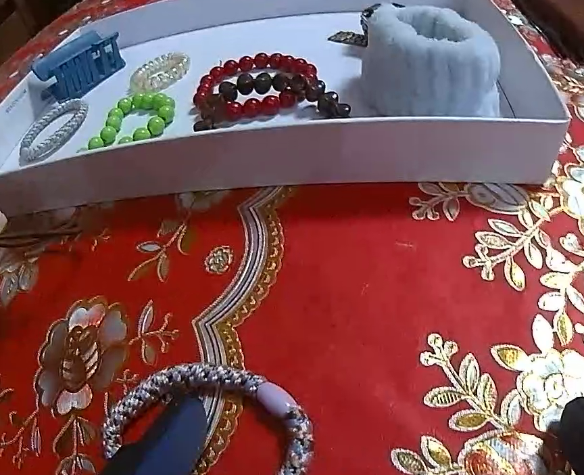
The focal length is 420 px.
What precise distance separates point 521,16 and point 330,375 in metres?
0.328

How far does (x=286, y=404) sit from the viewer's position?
110mm

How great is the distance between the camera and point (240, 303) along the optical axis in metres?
0.140

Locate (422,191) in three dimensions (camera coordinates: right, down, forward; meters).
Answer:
(0.051, -0.019, 0.158)

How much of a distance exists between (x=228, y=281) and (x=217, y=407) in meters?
0.045

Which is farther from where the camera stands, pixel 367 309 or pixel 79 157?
pixel 79 157

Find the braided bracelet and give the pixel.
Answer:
[211, 450]

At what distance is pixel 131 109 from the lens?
23.4 cm

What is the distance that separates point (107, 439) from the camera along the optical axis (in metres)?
0.112

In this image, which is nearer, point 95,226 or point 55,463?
point 55,463

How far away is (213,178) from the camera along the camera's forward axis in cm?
17.1

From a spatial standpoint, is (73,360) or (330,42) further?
(330,42)

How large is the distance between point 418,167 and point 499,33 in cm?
12.7

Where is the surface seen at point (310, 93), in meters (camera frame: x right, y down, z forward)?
(0.007, -0.070, 0.194)

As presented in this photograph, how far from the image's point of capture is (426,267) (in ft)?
0.446

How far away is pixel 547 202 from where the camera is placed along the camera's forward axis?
146mm

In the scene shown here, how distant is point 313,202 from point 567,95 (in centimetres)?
16.6

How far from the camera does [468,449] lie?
0.096 metres
